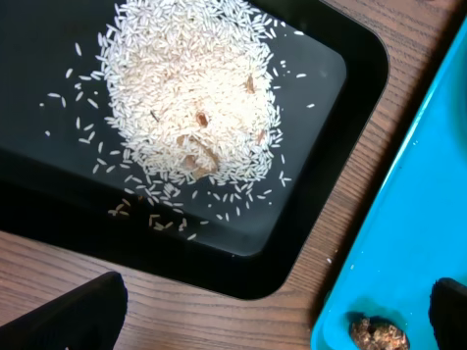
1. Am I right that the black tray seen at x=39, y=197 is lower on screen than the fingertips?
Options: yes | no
no
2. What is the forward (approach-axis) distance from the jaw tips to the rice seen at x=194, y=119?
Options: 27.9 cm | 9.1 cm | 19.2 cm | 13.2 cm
13.2 cm
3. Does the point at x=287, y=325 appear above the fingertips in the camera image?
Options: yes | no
no
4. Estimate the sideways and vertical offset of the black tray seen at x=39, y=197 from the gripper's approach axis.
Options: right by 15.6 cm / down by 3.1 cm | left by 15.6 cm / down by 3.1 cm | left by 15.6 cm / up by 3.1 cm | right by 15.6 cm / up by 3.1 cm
left by 15.6 cm / down by 3.1 cm
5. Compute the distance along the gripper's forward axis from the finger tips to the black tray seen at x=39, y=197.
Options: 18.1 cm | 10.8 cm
10.8 cm
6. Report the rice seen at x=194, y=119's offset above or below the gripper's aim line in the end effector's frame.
up by 1.5 cm
